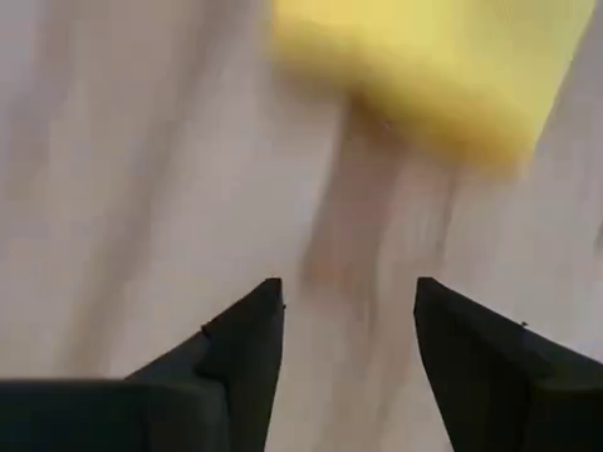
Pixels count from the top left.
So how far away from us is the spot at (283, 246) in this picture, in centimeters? approx. 24.5 cm
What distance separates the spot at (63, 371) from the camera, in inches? approx. 8.4 in
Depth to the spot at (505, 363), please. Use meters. approx. 0.063 m
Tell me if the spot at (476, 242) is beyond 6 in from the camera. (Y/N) Y
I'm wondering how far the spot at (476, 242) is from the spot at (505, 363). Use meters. approx. 0.217 m
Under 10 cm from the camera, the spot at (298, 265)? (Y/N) N
